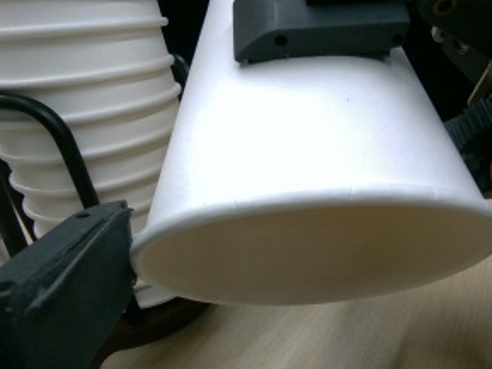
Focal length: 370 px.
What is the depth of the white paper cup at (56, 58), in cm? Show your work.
Real size ≈ 1.8 cm
Opposite edges: (55, 27), (58, 80)
Size in pixels = √((58 − 55)² + (80 − 27)²) = 53 px
Depth = focal length × real size ÷ size in pixels = 370 × 1.8 ÷ 53 = 12.6 cm
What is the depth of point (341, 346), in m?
0.182
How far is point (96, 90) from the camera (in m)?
0.141
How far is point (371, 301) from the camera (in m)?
0.206
